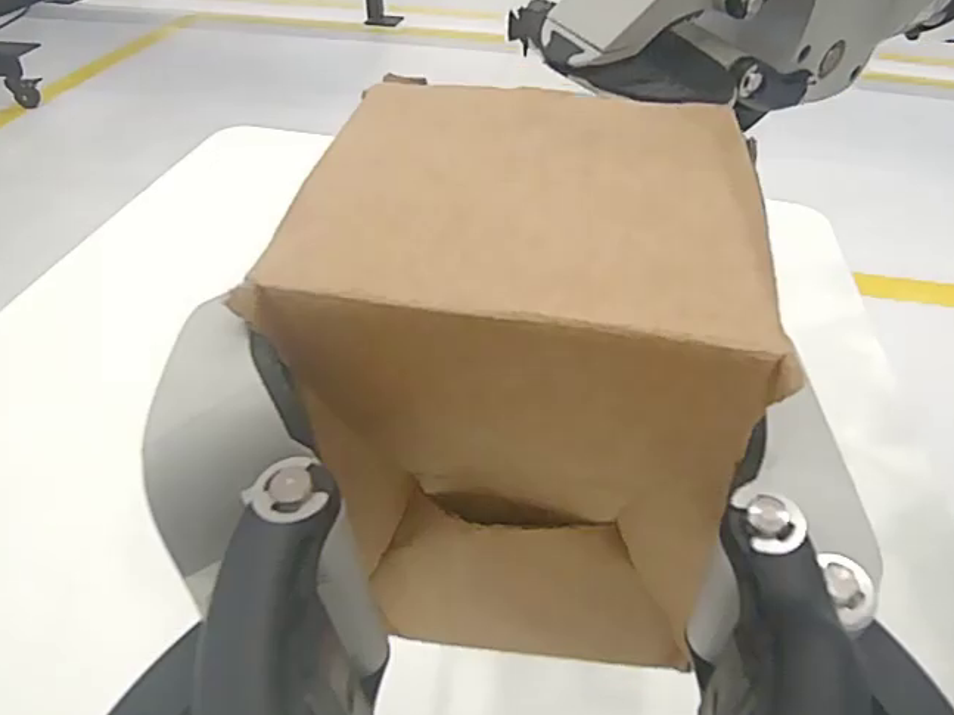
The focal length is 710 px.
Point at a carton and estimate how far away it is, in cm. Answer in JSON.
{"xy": [531, 220], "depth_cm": 11.4}
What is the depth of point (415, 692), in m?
0.289
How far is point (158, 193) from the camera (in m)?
0.586
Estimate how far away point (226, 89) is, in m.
2.403
